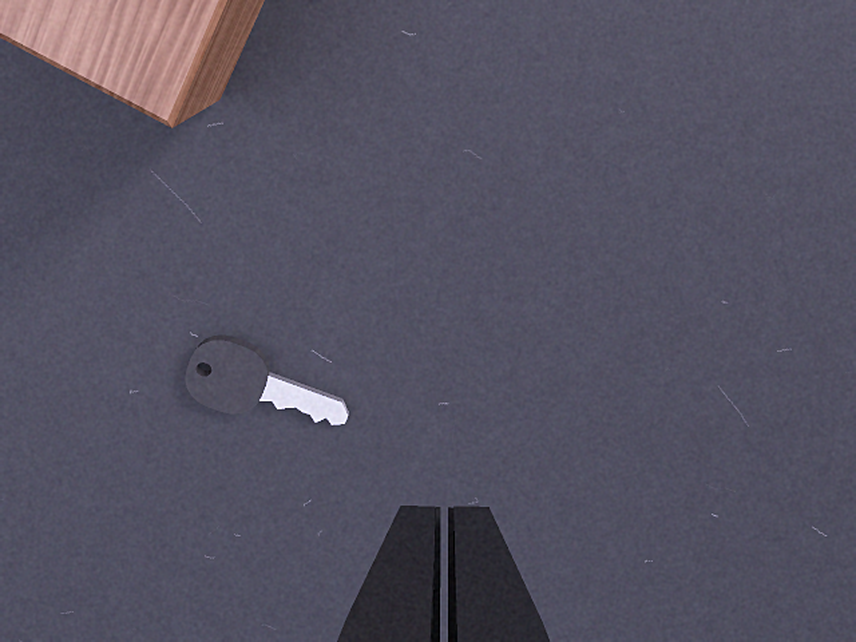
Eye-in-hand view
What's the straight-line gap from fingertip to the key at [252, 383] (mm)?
113 mm.
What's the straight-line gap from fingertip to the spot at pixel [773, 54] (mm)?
139 mm.
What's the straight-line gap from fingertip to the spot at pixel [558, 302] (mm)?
109 mm.
